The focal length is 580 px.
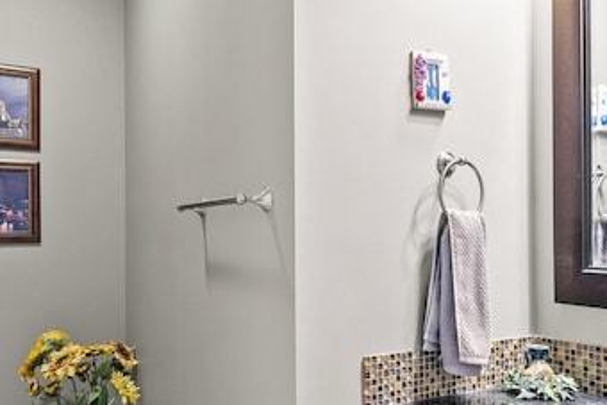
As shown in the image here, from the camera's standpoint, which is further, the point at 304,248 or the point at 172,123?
the point at 172,123

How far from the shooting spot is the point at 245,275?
1444 mm

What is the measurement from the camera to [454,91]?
1.44m

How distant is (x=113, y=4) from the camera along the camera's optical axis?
2731mm

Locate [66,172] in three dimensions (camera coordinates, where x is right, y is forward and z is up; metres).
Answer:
(-1.07, 2.58, 0.13)

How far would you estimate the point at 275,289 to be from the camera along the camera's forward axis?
50.5 inches

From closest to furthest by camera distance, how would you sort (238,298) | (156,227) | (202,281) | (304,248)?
(304,248) → (238,298) → (202,281) → (156,227)

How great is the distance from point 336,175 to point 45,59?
6.17 ft

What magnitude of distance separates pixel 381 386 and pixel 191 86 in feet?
3.61

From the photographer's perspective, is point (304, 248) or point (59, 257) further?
point (59, 257)

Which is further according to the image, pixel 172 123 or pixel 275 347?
pixel 172 123

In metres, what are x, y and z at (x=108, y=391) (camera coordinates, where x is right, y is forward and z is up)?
(-0.86, 2.47, -0.83)

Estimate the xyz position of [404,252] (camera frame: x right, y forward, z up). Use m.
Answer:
(0.23, 1.33, -0.12)

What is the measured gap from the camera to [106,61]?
271 cm

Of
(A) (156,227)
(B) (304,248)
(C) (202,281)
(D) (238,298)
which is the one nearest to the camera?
(B) (304,248)

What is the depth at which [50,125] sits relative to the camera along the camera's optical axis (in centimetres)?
256

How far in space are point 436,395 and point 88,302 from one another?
5.95 feet

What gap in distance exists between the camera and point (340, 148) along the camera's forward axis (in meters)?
1.25

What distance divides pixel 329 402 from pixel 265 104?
682 millimetres

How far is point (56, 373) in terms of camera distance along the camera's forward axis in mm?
2169

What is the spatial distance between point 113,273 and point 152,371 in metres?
0.61

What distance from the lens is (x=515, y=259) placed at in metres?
1.53

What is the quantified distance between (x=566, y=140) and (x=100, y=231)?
200 centimetres
